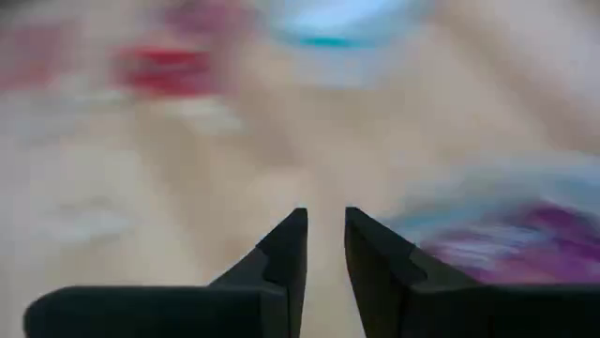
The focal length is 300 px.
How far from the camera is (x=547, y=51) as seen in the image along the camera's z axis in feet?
0.85

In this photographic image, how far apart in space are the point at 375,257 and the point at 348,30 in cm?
29.6

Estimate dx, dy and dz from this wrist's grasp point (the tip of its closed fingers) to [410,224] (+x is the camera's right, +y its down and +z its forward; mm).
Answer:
(82, 27, 141)

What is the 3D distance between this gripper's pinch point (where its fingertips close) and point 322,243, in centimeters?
16.2

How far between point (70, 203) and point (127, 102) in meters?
0.14

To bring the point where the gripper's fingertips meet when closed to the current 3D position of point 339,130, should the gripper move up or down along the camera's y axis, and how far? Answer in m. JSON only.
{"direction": "up", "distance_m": 0.055}

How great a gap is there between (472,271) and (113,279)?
0.34 meters

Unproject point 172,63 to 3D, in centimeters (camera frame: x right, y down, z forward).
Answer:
(-15.2, -12.8, 36.8)

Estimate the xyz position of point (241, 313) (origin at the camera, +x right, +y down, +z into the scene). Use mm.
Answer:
(-6, 17, 35)

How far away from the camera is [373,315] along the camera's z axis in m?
0.08

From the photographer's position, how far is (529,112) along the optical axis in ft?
0.82

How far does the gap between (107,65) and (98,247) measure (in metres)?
0.23

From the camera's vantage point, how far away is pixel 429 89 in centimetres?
27.7

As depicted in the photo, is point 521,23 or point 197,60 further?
point 197,60

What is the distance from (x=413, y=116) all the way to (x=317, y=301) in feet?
0.59

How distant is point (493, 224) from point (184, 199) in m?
0.28

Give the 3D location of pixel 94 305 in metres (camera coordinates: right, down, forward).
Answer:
(-0.023, 0.016, 0.035)

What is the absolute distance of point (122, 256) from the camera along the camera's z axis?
0.32 metres

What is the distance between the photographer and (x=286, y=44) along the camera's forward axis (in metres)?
0.33

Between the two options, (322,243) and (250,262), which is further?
(322,243)

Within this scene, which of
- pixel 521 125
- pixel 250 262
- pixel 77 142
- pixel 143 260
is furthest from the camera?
pixel 77 142

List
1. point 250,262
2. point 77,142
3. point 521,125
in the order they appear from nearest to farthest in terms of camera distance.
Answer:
1. point 250,262
2. point 521,125
3. point 77,142

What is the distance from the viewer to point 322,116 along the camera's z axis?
298 mm

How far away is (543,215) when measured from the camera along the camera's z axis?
8.90 inches

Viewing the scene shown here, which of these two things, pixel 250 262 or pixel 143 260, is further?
pixel 143 260

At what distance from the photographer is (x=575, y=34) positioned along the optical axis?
0.26 meters

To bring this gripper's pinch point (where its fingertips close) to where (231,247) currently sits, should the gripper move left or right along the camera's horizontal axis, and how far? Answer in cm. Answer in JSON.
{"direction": "left", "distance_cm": 7.3}
